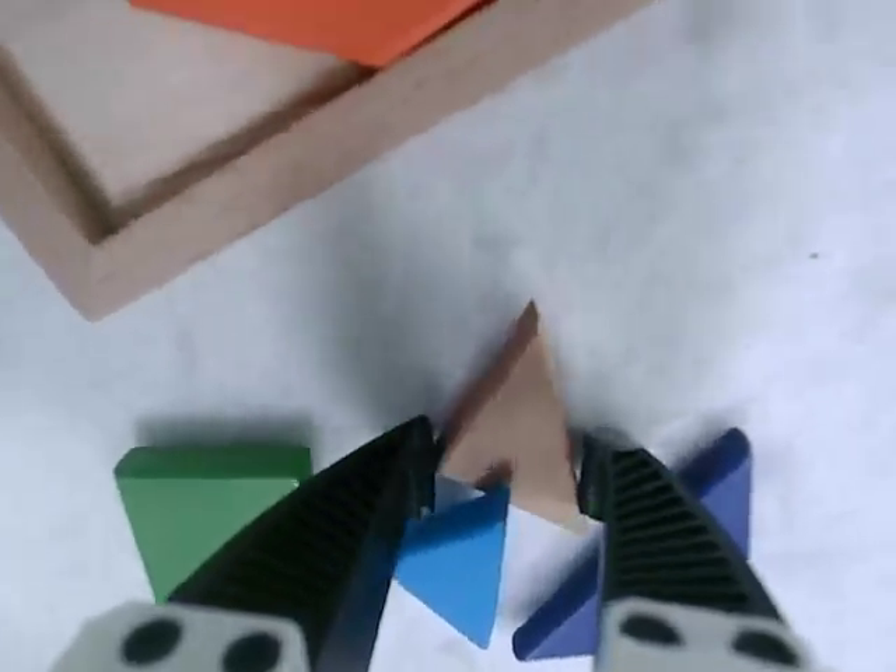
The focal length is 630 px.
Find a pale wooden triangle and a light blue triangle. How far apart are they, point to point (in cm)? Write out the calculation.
Pale wooden triangle: pixel (525, 406), depth ≈ 10.7 cm
Light blue triangle: pixel (455, 553), depth ≈ 11.2 cm
Offset in the image plane ≈ 2.9 cm
Depth offset = 11.2 - 10.7 = 0.5 cm
Distance = sqrt(offset in the image plane^2 + depth offset^2) = sqrt(2.9^2 + 0.5^2) = 2.9 cm
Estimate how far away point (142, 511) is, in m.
0.11
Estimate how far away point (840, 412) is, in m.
0.12
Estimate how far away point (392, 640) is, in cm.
13.9
